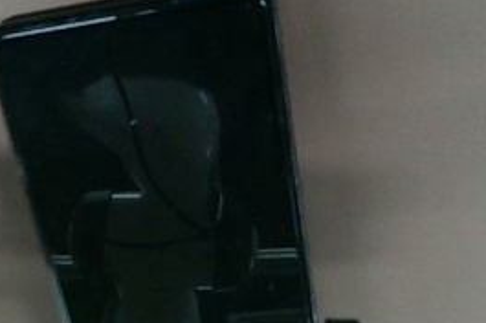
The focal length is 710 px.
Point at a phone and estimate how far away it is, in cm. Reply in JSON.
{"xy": [145, 101], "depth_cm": 17.7}
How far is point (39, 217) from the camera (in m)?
0.189
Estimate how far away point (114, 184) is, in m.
0.185
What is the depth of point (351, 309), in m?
0.216
